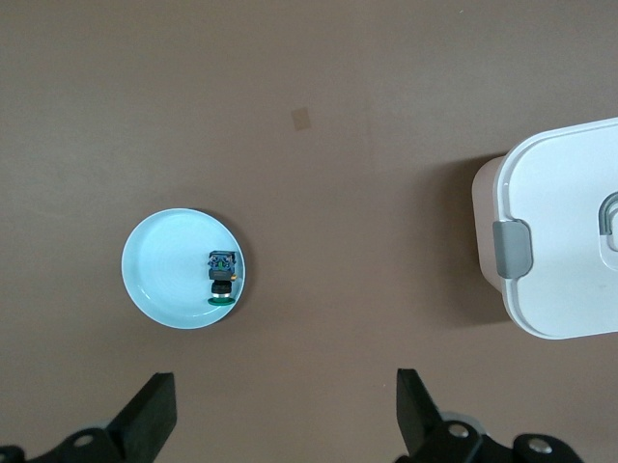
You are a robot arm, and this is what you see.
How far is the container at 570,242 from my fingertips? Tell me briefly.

About 370 mm.

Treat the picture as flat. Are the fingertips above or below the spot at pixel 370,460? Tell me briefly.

The fingertips appear above the spot at pixel 370,460 in the picture.

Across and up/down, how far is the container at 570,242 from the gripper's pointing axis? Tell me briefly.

Move the gripper 284 mm right and 35 mm up.

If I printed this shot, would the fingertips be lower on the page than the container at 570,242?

Yes.

